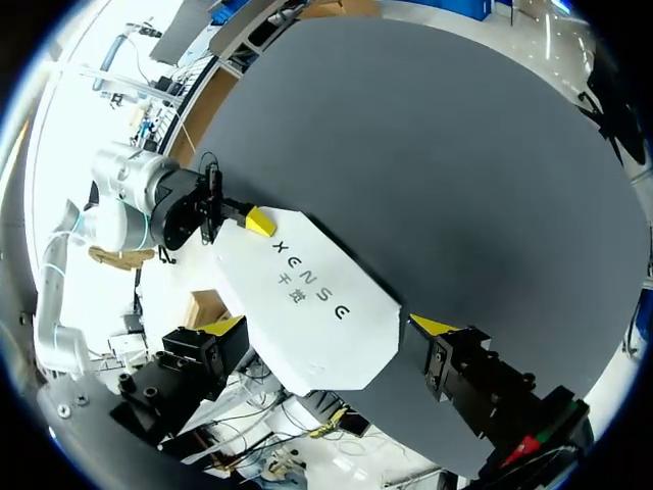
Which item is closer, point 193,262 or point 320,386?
point 320,386

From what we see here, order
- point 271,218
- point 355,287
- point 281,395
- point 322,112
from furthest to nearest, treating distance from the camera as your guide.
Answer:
point 281,395
point 322,112
point 271,218
point 355,287

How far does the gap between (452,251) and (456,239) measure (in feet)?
0.06

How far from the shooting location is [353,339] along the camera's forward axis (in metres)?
0.20

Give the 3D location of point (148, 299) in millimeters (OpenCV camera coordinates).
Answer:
(-3053, 910, 2590)

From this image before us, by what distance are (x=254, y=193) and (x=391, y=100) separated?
0.31 metres

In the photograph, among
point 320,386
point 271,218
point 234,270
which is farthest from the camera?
point 271,218

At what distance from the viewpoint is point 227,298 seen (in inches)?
8.37

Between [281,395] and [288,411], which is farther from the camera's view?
[281,395]

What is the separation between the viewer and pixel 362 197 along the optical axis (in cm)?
30.0

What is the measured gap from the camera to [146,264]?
2.70 meters

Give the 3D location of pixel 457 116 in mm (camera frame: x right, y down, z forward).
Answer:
(192, -193, 236)

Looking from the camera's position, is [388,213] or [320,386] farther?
[388,213]

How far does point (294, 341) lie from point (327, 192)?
0.23 meters

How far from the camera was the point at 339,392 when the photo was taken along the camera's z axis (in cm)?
29.6

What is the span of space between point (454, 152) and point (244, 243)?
0.30 metres

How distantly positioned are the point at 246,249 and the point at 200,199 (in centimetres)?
9.6

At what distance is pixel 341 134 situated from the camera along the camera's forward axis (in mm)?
321

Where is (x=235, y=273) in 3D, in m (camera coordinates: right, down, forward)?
(-0.098, 0.028, 0.208)

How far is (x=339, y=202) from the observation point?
31.6 cm

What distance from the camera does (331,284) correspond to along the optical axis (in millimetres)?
236

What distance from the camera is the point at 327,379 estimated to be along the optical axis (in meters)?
0.17

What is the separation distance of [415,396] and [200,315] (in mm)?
1237
